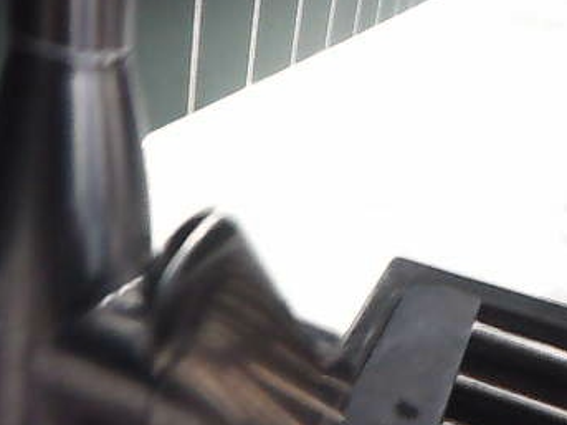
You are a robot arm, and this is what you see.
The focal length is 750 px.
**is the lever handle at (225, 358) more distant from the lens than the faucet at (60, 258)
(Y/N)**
N

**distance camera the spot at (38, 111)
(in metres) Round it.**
about 0.16 m

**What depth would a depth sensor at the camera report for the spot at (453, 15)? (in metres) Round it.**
about 1.16 m

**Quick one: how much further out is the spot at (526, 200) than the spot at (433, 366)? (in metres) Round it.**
about 0.22 m

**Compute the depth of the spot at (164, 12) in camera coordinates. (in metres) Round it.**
about 0.36 m

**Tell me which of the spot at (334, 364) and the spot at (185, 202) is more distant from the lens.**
the spot at (185, 202)

